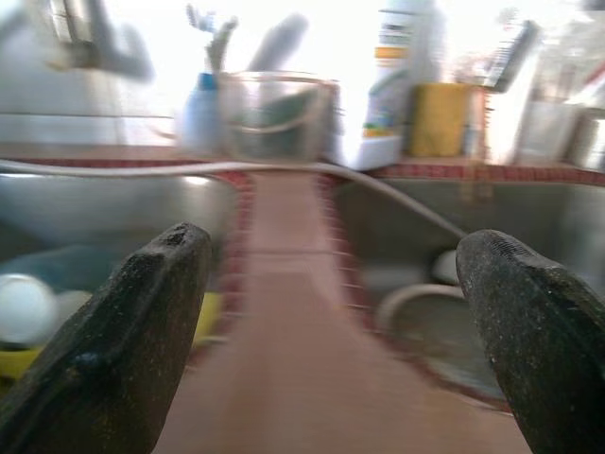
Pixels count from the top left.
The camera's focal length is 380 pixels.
the surface at (22,117) z-depth (centimetres): 46.4
the surface at (84,167) / the surface at (164,254) distance (centimetres): 39.5
the surface at (112,294) distance from lens (centimetres): 6.6
distant one of the surface at (282,203), the surface at (265,173): surface at (265,173)
